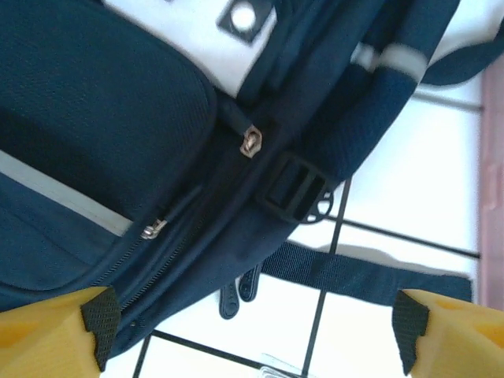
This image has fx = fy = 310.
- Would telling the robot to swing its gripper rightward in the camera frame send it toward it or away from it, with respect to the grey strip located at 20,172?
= away from it
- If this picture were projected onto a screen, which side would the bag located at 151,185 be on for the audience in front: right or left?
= left
